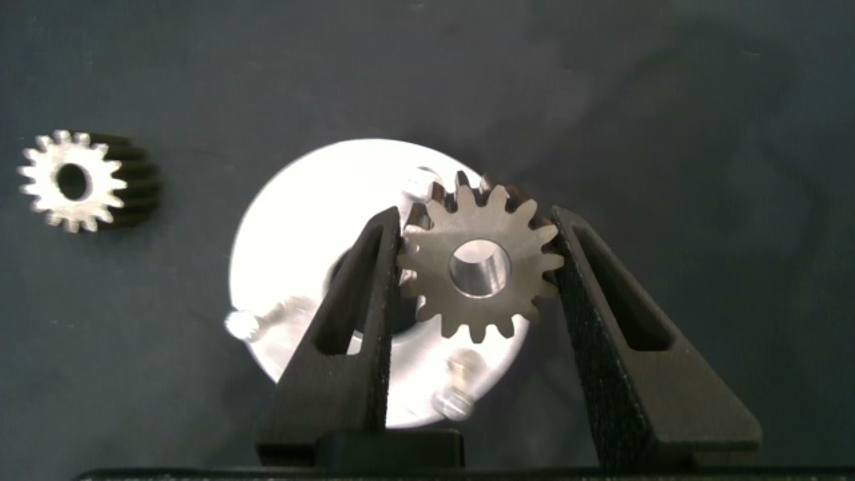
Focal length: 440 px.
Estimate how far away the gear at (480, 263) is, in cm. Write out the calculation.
True span: about 3.9 cm
Endpoints: (405, 238), (556, 289)
Apparent span = sqrt((556 - 405)^2 + (289 - 238)^2) = 159 px
Depth = focal length * true span / apparent span = 440 * 3.9 / 159 = 10.8 cm
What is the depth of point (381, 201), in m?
0.20
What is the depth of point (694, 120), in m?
0.20
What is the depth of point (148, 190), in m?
0.20
